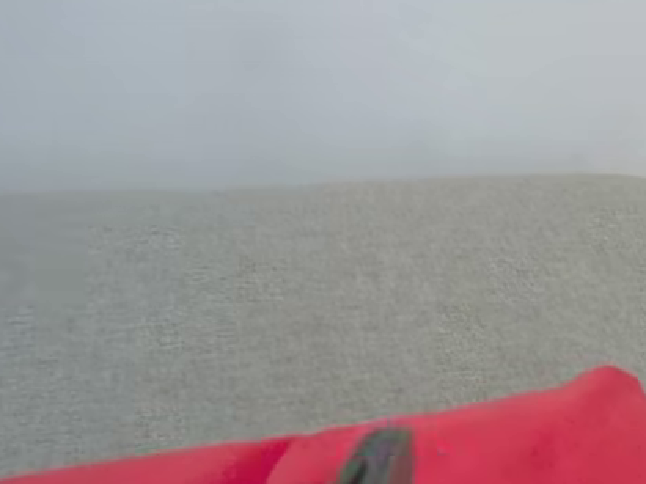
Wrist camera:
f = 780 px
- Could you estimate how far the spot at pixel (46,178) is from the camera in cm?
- ~54.7 centimetres.
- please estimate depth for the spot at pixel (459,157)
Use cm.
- ~55.8 centimetres.
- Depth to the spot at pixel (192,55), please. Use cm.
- ~50.2 centimetres.
